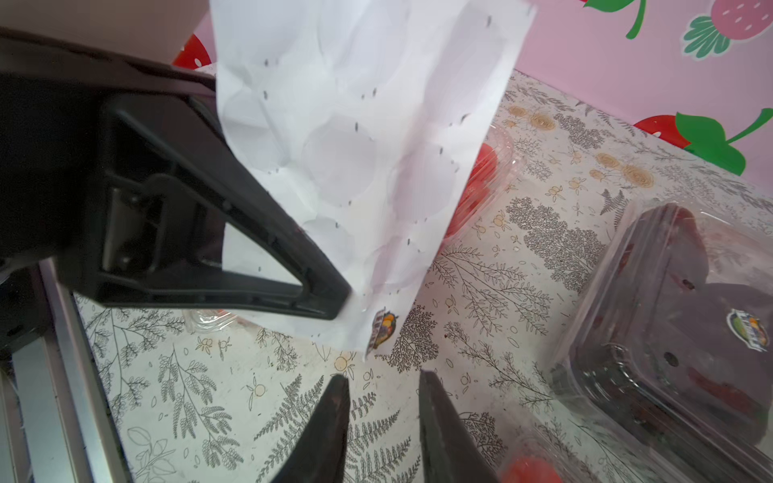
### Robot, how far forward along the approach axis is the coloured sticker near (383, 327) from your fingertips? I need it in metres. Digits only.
0.019

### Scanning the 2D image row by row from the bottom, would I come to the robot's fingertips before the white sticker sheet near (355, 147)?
yes

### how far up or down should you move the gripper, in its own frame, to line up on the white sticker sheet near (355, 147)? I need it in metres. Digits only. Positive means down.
-0.075

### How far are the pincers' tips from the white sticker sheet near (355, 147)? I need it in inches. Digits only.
3.0

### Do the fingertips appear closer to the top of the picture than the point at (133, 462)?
yes

